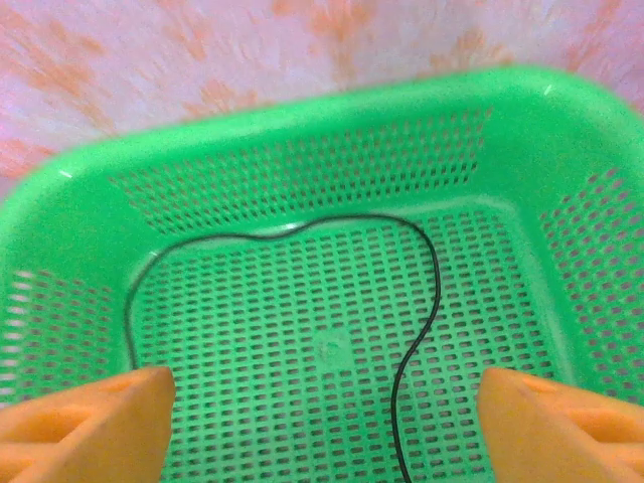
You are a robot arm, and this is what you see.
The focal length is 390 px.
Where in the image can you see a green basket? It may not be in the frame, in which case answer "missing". column 303, row 132
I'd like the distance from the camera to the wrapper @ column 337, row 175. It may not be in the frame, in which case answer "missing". missing
